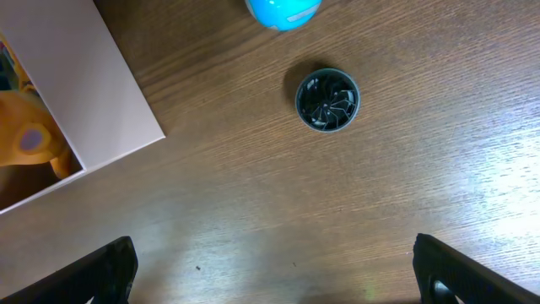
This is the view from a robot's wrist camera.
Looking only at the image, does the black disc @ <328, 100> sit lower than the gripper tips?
no

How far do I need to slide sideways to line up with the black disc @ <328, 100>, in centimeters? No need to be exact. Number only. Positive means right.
5

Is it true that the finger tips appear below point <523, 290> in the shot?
no

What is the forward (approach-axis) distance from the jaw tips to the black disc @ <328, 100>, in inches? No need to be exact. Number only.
6

